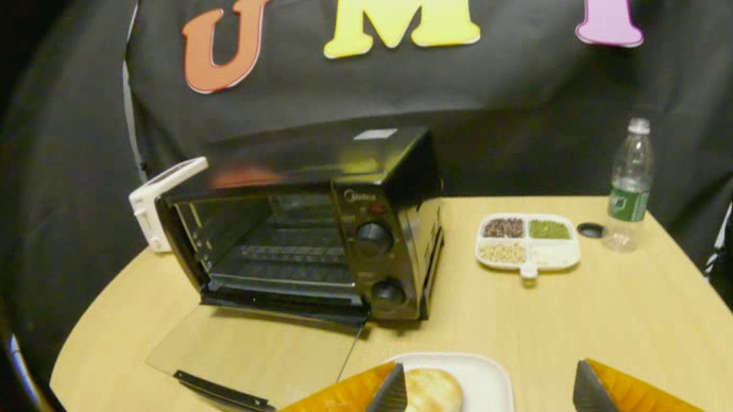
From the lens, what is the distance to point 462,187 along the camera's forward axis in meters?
0.77

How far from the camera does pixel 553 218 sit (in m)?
0.52

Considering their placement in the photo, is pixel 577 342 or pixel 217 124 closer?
pixel 577 342

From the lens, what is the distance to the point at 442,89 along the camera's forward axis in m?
0.70

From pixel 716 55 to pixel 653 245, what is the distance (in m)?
0.66

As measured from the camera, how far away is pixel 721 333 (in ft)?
0.68

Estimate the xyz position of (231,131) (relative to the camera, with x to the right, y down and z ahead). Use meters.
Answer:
(-0.377, -0.223, 0.848)

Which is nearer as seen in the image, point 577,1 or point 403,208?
point 403,208

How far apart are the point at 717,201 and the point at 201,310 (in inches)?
48.92

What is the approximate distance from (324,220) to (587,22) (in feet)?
2.39

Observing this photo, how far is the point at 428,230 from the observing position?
43.2 centimetres

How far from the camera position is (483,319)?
1.222ft

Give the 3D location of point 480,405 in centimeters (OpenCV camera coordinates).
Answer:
(9.0, 21.0, 25.7)

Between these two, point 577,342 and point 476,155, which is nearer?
point 577,342

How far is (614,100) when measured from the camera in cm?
59.6

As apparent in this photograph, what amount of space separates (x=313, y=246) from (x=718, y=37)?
1.08 m

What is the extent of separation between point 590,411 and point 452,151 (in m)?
0.70

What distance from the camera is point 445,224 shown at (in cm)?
60.6

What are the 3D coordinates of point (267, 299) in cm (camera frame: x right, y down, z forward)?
(-14.6, 13.8, 45.0)

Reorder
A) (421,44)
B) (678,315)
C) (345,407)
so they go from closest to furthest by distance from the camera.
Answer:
(345,407) < (678,315) < (421,44)

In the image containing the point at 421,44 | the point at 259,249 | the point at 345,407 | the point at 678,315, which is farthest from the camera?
the point at 421,44

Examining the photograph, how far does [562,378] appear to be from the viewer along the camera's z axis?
25.8cm

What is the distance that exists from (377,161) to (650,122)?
69.5cm
